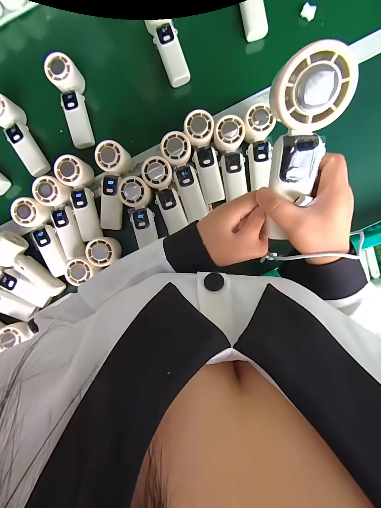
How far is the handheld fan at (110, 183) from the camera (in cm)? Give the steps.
Edge pixels: (113, 140), (113, 230)
Physical span ≈ 18.5 cm
Span in the image = 230 - 140 = 90 px
Focal length ≈ 230 px
Distance = focal length * physical span / span in the image = 230 * 18.5 / 90 = 47.3 cm
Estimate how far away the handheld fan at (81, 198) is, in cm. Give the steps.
Edge pixels: (66, 154), (101, 237)
Physical span ≈ 18.6 cm
Span in the image = sqrt((101 - 66)^2 + (237 - 154)^2) = 90 px
Distance = focal length * physical span / span in the image = 230 * 18.6 / 90 = 47.5 cm
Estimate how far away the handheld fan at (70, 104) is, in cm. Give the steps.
Edge pixels: (54, 52), (93, 146)
Physical span ≈ 20.6 cm
Span in the image = sqrt((93 - 54)^2 + (146 - 52)^2) = 102 px
Distance = focal length * physical span / span in the image = 230 * 20.6 / 102 = 46.5 cm
